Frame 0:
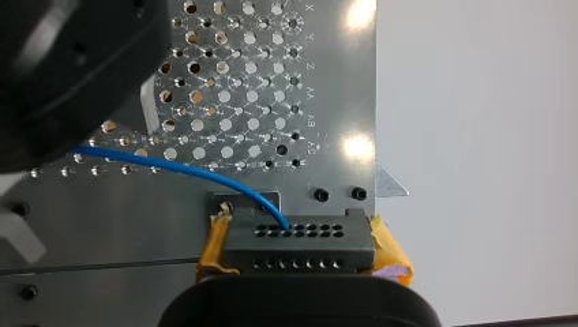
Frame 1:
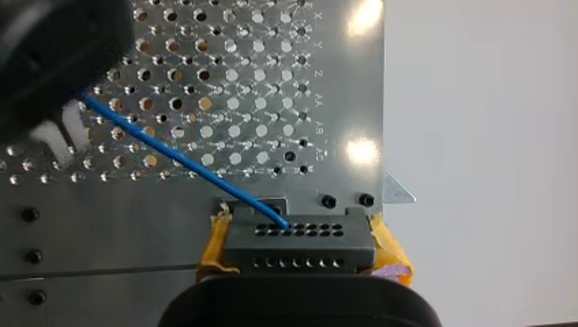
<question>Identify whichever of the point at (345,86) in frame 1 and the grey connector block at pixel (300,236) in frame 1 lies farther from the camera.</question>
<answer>The point at (345,86) in frame 1</answer>
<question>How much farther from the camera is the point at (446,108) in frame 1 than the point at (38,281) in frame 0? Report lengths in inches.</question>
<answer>1.8 in</answer>
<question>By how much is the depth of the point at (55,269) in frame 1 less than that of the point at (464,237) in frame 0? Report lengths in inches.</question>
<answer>2.8 in</answer>
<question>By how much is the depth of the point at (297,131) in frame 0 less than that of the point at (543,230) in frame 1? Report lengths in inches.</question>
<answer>2.7 in</answer>
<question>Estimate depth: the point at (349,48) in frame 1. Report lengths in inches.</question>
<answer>11.8 in</answer>
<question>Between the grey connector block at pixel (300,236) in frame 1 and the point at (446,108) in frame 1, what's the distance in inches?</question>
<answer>10.5 in</answer>
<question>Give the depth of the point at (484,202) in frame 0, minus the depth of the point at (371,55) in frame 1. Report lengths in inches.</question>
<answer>2.2 in</answer>
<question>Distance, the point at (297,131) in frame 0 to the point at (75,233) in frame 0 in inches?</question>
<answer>6.9 in</answer>
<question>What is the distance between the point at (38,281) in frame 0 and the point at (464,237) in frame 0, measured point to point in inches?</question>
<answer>13.4 in</answer>
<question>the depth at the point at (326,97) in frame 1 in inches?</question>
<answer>11.9 in</answer>
